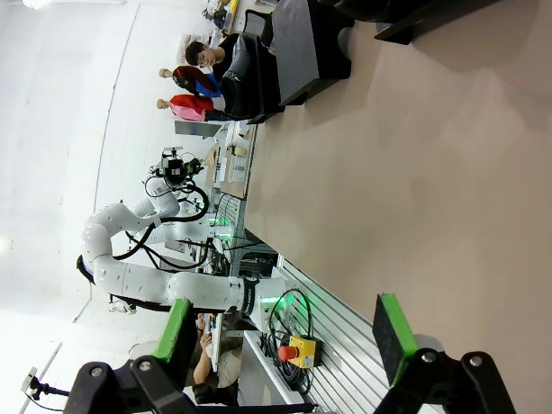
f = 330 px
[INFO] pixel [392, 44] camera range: 43cm
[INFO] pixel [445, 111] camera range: 33cm
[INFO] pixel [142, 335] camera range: 410cm
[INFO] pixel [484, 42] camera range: 27cm
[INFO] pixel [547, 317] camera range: 18cm
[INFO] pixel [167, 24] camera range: 485cm
